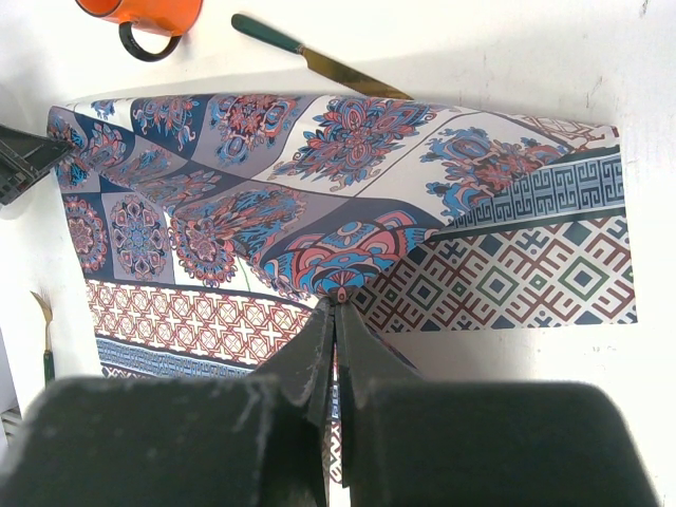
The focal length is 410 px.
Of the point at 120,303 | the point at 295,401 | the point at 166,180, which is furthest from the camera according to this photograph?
the point at 120,303

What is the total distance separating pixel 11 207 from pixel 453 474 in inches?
31.90

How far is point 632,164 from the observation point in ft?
0.914

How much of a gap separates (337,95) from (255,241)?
16.8cm

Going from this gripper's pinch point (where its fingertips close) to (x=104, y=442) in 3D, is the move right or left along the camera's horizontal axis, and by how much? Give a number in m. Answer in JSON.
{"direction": "left", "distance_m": 0.016}

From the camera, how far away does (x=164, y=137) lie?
1.375 ft

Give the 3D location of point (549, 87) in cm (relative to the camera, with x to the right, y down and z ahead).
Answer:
(15.0, -12.1, 29.1)

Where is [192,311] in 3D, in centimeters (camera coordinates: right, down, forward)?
(-17.1, 6.4, 47.8)

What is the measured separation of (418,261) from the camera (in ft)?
1.181

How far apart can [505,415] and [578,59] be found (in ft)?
1.070

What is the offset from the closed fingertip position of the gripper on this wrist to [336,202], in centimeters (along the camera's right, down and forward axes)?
(-0.1, -5.2, 11.2)

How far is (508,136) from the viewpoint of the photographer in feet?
0.897

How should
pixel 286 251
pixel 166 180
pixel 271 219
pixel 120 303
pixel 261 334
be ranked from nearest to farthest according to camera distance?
pixel 286 251, pixel 271 219, pixel 166 180, pixel 261 334, pixel 120 303

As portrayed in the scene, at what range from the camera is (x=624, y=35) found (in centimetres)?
26.7

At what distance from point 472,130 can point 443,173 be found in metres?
0.053

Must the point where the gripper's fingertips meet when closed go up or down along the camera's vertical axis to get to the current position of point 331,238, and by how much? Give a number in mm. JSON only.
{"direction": "up", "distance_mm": 27}

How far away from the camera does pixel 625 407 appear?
31.0 cm

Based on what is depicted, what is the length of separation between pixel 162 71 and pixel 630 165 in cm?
45.1

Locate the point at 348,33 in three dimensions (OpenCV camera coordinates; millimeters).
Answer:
(7, -190, 347)

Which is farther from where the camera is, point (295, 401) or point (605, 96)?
point (605, 96)

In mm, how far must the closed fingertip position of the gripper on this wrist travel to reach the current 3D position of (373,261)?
44

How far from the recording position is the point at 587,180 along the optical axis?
0.958 feet

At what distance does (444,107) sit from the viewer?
0.303 meters

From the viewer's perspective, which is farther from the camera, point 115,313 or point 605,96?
point 115,313

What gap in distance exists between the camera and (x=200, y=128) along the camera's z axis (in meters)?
0.394

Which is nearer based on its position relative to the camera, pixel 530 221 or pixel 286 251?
pixel 286 251

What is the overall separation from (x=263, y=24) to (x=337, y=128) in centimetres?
13.8
